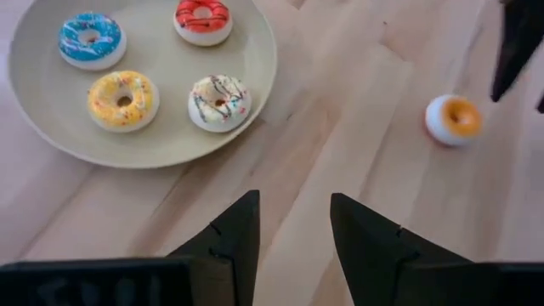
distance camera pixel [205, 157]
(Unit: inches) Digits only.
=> 9.3
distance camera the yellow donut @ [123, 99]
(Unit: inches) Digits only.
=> 8.8
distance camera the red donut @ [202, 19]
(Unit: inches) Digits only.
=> 9.6
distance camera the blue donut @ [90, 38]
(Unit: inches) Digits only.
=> 8.9
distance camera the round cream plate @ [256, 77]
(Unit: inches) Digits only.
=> 9.8
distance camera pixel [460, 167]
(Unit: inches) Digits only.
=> 11.4
